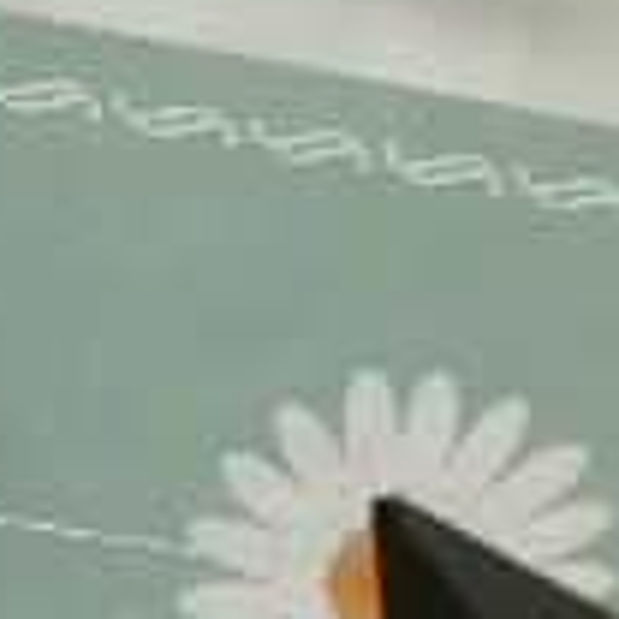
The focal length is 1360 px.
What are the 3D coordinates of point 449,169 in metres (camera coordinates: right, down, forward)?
(0.037, -0.037, 0.371)

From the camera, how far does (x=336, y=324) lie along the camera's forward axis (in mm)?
372

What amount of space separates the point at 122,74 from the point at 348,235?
2.91 inches

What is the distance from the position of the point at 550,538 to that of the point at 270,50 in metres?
0.156

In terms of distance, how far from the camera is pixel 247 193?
0.361 meters

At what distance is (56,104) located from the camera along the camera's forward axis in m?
0.347

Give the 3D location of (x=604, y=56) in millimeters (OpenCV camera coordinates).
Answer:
(77, -67, 373)

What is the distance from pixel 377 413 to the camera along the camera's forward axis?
0.378m

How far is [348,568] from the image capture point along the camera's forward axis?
1.266 ft

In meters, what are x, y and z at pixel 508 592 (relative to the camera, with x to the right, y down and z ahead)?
(0.023, 0.033, 0.165)

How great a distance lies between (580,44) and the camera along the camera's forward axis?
1.219 ft

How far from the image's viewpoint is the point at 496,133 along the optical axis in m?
0.371

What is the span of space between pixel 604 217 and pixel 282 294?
0.089 metres

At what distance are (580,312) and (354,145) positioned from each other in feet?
0.255

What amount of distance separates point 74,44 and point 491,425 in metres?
0.153

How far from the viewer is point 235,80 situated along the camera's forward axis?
35.5 cm

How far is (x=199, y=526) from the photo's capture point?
37.6 centimetres

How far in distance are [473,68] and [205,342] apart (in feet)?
0.331
